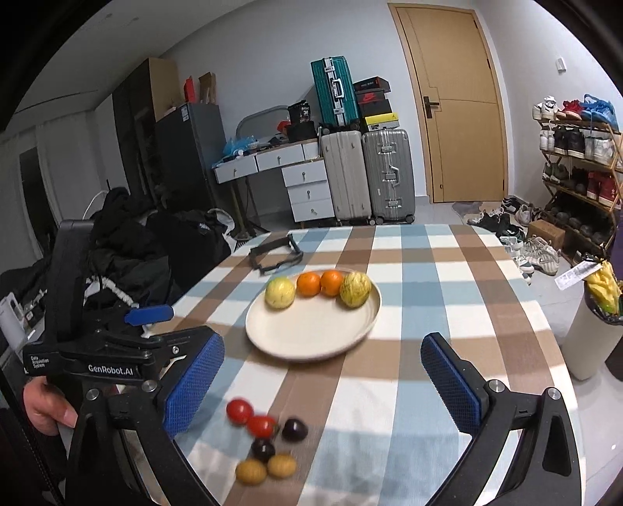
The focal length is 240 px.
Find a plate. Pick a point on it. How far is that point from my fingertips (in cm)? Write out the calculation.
Where the fingertips would meet: at (324, 335), depth ~ 12.9 cm
Plate: at (316, 327), depth ~ 32.6 cm
Ahead = object depth - fingertip depth = 32.6 - 12.9 = 19.7 cm
Right of the fingertips ~ -1.0 cm
Down from the fingertips ~ 4.4 cm
Straight-line distance = sqrt(ahead**2 + right**2 + down**2) = sqrt(19.7**2 + (-1.0)**2 + 4.4**2) = 20.2 cm
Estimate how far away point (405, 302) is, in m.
0.339
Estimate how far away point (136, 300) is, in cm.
58.4
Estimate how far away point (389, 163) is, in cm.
155.2
